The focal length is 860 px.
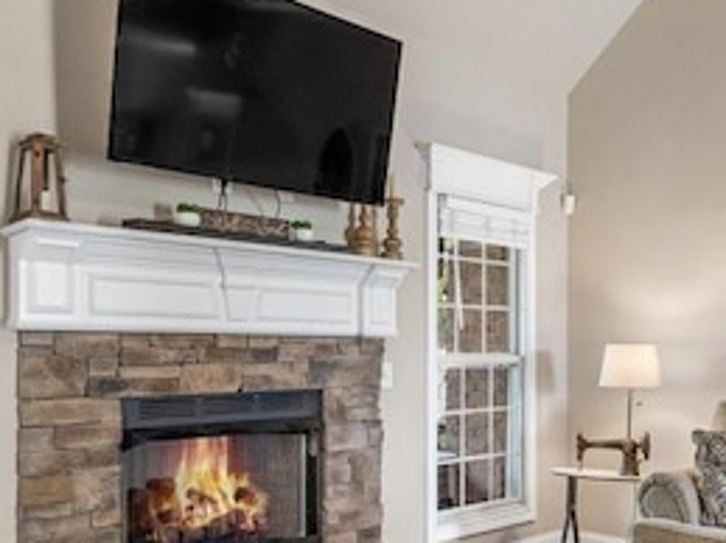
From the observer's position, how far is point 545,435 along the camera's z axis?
17.1 feet

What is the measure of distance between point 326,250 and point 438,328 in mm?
1145

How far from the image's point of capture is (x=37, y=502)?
10.1 feet

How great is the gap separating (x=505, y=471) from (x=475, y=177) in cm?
177

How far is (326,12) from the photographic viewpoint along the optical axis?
4.13m

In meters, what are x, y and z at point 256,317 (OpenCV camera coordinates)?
(-0.45, 0.20, 3.70)

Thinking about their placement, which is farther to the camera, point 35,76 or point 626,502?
point 626,502

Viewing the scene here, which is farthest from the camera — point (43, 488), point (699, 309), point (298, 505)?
point (699, 309)

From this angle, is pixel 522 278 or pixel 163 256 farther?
pixel 522 278

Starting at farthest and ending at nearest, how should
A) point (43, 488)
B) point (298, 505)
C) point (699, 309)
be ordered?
point (699, 309) → point (298, 505) → point (43, 488)

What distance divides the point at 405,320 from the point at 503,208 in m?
1.05

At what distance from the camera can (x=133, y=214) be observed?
348cm

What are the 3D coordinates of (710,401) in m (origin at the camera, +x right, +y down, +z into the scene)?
(1.92, 0.72, 4.64)

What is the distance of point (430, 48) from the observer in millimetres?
4639

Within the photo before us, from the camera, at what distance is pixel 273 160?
367cm

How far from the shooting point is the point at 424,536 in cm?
442

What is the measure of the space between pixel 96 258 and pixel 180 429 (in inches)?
31.7

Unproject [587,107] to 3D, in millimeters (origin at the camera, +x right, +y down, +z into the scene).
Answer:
(1409, -1018, 5376)

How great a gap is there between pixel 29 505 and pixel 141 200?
1.24 meters

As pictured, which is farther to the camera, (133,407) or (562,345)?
(562,345)

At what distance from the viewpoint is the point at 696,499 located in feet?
12.7

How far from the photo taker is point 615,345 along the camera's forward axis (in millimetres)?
4808

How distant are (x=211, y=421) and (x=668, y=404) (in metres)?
2.68
